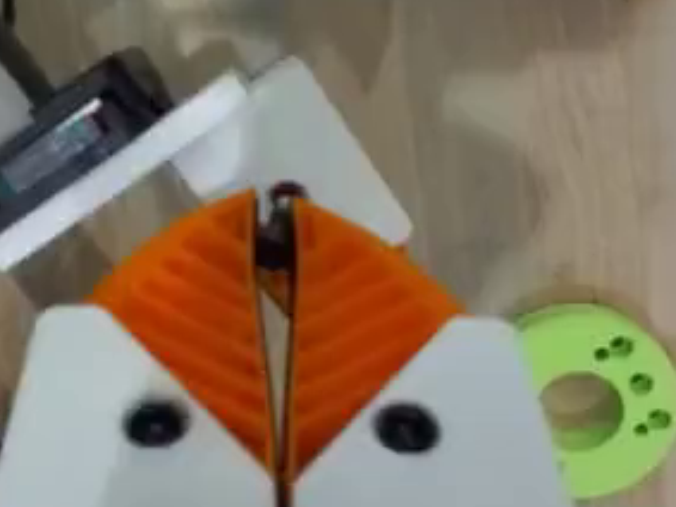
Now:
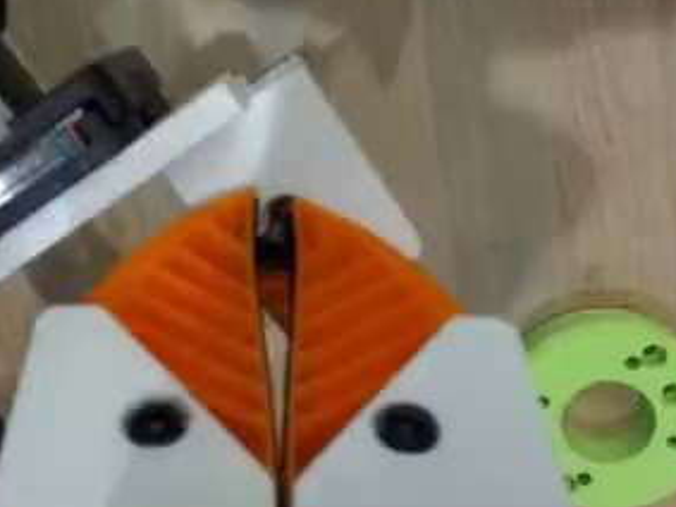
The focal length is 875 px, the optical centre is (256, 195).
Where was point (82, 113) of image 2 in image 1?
[100, 103]
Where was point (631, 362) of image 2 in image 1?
[600, 353]
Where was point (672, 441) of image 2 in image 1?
[639, 429]
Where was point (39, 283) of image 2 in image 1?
[35, 282]
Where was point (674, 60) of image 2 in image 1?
[637, 68]
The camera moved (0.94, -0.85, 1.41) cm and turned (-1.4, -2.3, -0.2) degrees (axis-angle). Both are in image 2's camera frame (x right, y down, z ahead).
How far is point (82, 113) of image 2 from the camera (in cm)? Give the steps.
In image 1: (100, 103)
Lens distortion: small
Corrected for the turn = (100, 103) rotated by (1.4, 2.3, 0.2) degrees = (136, 81)
Shift in x = 136 - 82 = 54 px
Pixels from centre = 136 - 256 = -120 px
Depth = (focal length * move right - pixels from centre * move ahead) / shift = (875 * 0.94 - (-120) * 1.41) / 54 = (822.5 - (-169.2)) / 54 = 991.7 / 54 = 18.4 cm
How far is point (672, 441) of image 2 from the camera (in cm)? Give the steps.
In image 1: (639, 429)
Lens distortion: small
Corrected for the turn = (639, 429) rotated by (1.4, 2.3, 0.2) degrees = (678, 412)
Shift in y = 412 - 441 = -29 px
Pixels from centre = 412 - 195 = 217 px
Depth = (focal length * move down - pixels from centre * move ahead) / shift = (875 * (-0.85) - 217 * 1.41) / (-29) = (-743.75 - 305.97) / (-29) = -1049.72 / (-29) = 36.2 cm
